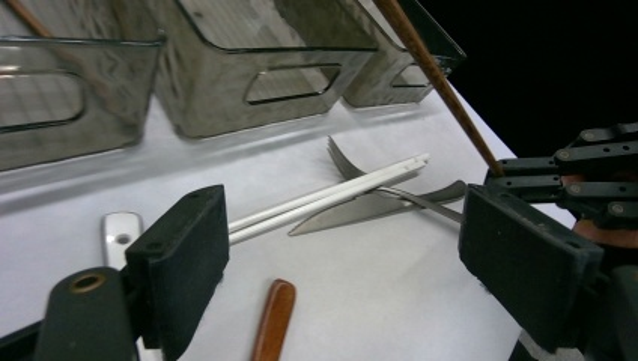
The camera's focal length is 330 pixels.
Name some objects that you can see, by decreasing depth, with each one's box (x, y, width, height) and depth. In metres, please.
clear gray plastic bin: [340, 0, 126, 107]; 0.316 m
silver fork: [328, 137, 135, 86]; 0.273 m
knife: [289, 180, 177, 56]; 0.267 m
white chopstick: [229, 153, 200, 92]; 0.218 m
clear gray plastic bin: [147, 0, 229, 138]; 0.173 m
clear gray plastic bin: [0, 0, 164, 170]; 0.134 m

